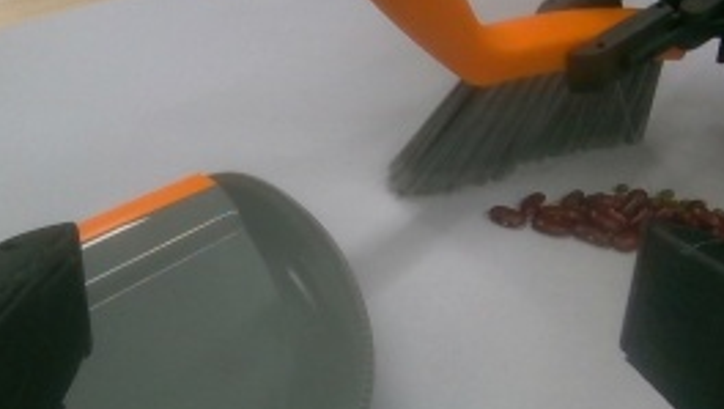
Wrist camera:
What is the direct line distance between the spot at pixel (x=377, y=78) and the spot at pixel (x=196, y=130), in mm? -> about 112 mm
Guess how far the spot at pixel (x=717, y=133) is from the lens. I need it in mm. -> about 341 mm
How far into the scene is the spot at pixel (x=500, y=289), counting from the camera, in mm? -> about 234 mm
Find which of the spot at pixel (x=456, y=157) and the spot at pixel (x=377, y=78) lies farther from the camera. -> the spot at pixel (x=377, y=78)
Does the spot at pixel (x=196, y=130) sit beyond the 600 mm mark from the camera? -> no
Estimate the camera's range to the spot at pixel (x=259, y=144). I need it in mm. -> about 283 mm
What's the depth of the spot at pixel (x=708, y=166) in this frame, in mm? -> about 316 mm
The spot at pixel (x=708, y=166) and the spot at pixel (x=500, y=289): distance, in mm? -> about 154 mm
